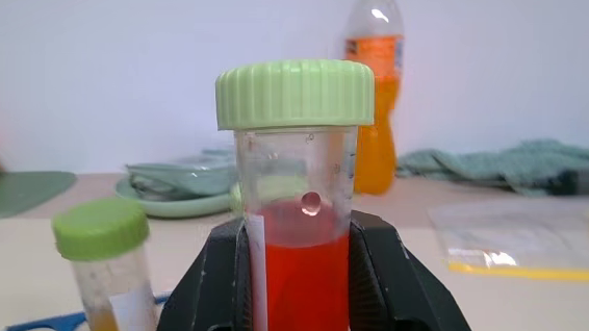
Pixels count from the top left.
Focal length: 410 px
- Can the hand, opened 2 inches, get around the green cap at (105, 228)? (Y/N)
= Y.
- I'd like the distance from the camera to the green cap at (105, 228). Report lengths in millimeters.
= 144
